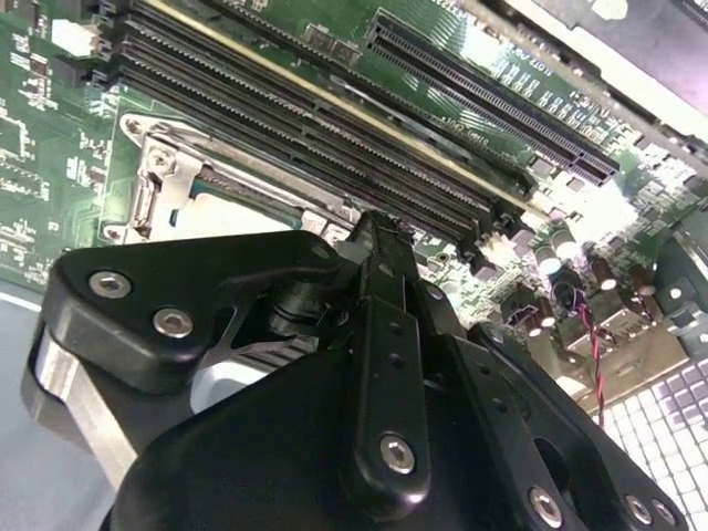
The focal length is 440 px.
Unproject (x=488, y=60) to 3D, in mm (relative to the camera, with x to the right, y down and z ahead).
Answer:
(41, -61, 131)

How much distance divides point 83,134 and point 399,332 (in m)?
0.14

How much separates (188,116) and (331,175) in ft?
0.17

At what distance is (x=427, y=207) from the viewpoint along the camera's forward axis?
0.17 meters

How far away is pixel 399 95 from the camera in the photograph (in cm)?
14.1

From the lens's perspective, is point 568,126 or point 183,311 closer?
point 183,311

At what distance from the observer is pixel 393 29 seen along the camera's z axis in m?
0.12

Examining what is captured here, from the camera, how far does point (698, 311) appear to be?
6.17 inches

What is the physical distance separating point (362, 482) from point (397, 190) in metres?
0.12

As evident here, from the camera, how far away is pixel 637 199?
15.8 cm

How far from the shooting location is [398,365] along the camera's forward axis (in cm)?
8.2

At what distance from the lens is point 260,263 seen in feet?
0.31

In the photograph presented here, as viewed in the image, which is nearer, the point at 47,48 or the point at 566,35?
the point at 566,35

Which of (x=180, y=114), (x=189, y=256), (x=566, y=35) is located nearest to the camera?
(x=566, y=35)

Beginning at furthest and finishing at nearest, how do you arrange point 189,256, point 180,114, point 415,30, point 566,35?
point 180,114, point 415,30, point 189,256, point 566,35

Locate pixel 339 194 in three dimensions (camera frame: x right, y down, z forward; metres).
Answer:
(-0.005, -0.026, 0.166)

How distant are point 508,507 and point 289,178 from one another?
12.9 centimetres

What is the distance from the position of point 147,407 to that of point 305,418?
0.02 meters

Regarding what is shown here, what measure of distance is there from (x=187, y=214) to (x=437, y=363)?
0.12m

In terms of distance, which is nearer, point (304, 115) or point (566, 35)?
point (566, 35)

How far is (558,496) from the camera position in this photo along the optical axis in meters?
0.07

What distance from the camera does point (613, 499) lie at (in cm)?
7.5

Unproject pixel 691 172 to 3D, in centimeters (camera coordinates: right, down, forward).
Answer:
(11.7, -3.2, 15.0)
